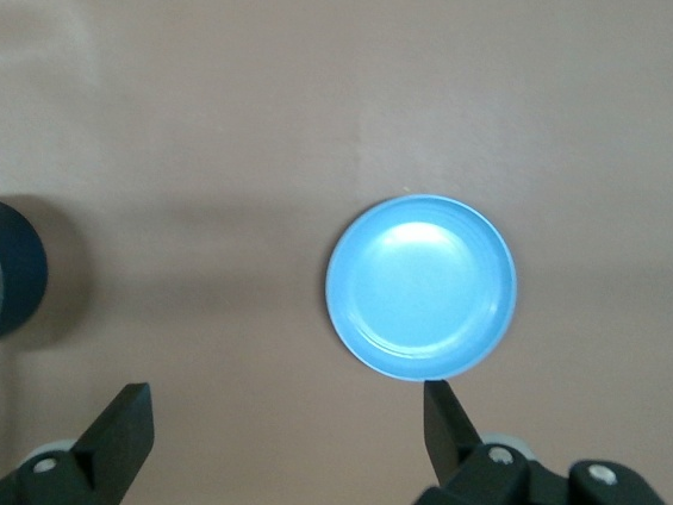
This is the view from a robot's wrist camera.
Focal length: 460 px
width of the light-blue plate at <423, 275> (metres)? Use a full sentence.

For the light-blue plate at <423, 275>, the width is 0.200 metres.

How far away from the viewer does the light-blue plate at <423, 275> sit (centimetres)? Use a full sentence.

The light-blue plate at <423, 275> has a depth from the camera of 49.5 centimetres.

